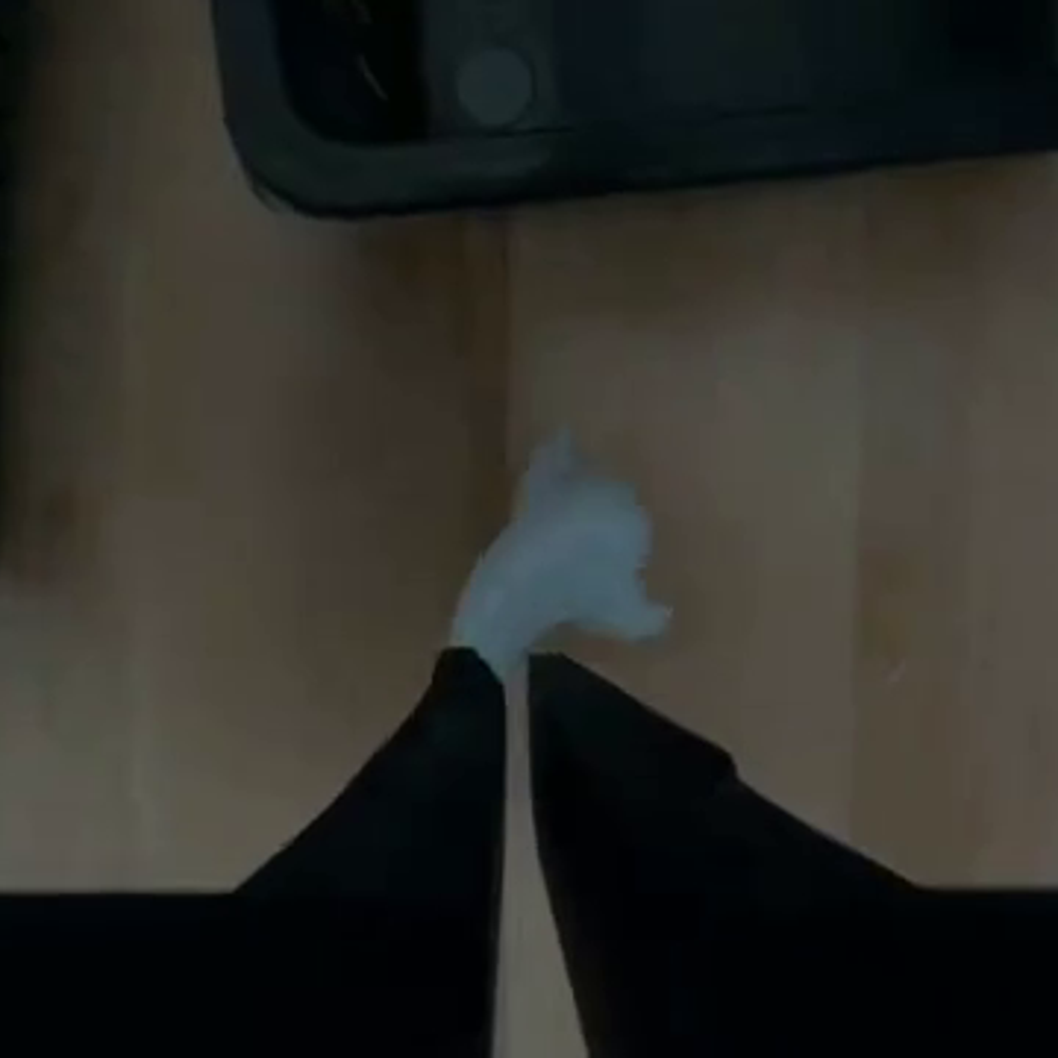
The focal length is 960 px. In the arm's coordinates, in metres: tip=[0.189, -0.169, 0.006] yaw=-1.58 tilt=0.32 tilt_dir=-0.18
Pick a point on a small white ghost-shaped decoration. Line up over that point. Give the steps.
Small white ghost-shaped decoration: at (556, 577)
Going straight down, the gripper lands at: (513, 681)
Offset right in the image ≈ 0.005 m
Offset up in the image ≈ 0.014 m
Image right, in the arm's axes = (cos(yaw), sin(yaw)) = (cos(-1.58), sin(-1.58)) = (-0.009, -1.000)
Image up, in the arm's axes = (-sin(yaw), cos(yaw)) = (1.000, -0.009)
Move = offset right · image right + offset up · image up = 0.005 · (-0.009, -1.000) + 0.014 · (1.000, -0.009) = (0.014, -0.005) m
New position = tip + move = (0.189, -0.169) + (0.014, -0.005) = (0.203, -0.174) m
Distance to move = √(0.014² + (-0.005)²) = 0.015 m
Lined up before moving (within 0.02 m)? 0.015 < 0.02, so yes
